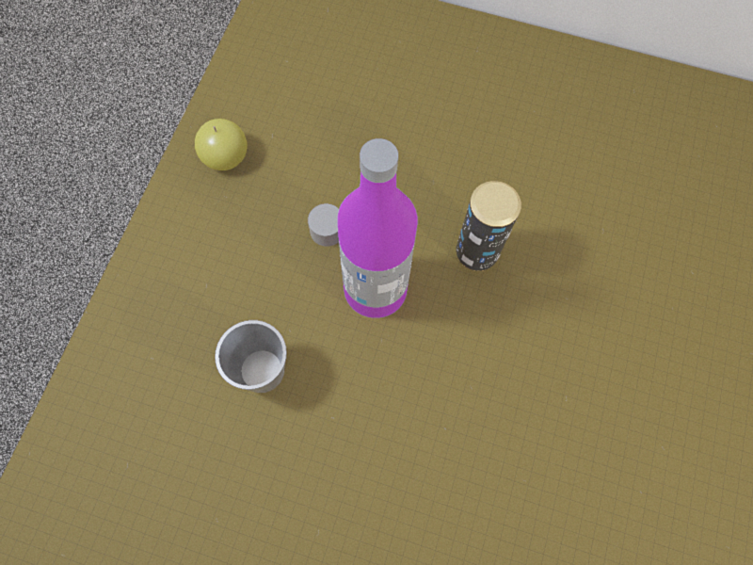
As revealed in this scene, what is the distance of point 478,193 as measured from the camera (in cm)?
69.6

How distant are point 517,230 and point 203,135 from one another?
403mm

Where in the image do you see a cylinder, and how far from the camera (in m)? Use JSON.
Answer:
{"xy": [324, 224], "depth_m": 0.795}

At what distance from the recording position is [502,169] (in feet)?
2.822

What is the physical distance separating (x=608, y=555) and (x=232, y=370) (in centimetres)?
44.5

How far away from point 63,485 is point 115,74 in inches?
59.22

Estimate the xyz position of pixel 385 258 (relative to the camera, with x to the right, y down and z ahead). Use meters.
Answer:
(0.008, -0.022, 0.619)

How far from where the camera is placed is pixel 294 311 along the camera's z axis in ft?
2.590

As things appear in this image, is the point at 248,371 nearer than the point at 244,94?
Yes

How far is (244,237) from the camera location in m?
0.822

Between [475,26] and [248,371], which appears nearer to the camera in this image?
[248,371]

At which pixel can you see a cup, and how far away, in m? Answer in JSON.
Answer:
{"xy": [251, 356], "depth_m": 0.765}

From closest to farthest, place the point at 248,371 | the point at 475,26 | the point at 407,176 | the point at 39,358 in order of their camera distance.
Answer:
the point at 248,371
the point at 407,176
the point at 475,26
the point at 39,358

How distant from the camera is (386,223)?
0.586 m

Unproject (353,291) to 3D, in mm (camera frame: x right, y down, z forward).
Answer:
(-25, 10, 728)

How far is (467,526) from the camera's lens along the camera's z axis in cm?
70.7

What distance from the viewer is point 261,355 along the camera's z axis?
0.766 meters

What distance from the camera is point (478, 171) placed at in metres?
0.859

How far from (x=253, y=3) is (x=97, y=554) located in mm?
740
